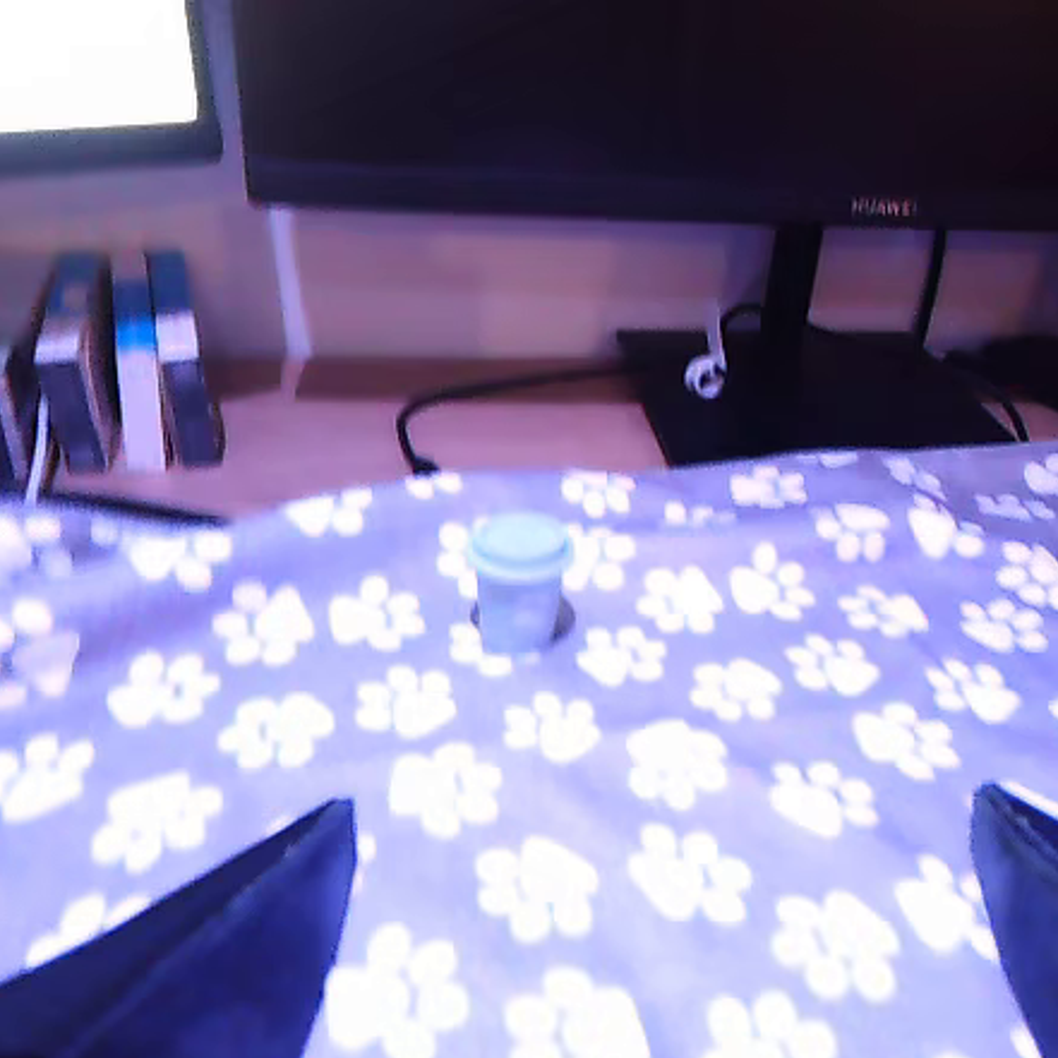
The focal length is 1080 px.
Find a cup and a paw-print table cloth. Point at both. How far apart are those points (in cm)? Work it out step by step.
Cup: pixel (519, 550), depth ≈ 35.0 cm
Paw-print table cloth: pixel (668, 912), depth ≈ 28.1 cm
Gap in the image plane ≈ 10.6 cm
Depth gap = 35.0 - 28.1 = 6.9 cm
Distance = √(gap in the image plane² + depth gap²) = √(10.6² + 6.9²) = 12.6 cm
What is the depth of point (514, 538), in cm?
35.5
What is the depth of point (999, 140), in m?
0.471
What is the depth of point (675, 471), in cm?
46.7
